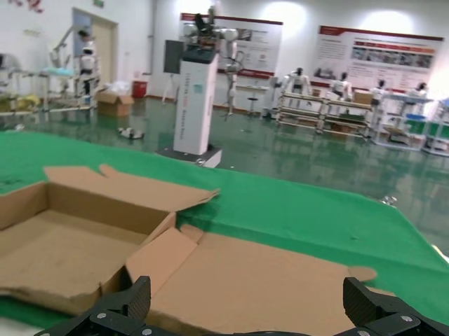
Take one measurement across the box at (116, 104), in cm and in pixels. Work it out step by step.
Physical size ≈ 61.0 cm
Edges: (97, 102), (130, 107)
Apparent size = √((130 - 97)² + (107 - 102)²) = 33 px
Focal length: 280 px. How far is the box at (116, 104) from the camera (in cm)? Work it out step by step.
Depth = focal length × physical size / apparent size = 280 × 61.0 / 33 = 517.6 cm
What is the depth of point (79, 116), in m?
4.73
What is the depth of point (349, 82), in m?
6.11
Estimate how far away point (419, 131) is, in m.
5.51
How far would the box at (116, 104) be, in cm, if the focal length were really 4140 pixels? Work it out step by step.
Depth = focal length × physical size / apparent size = 4140 × 61.0 / 33 = 7652.7 cm
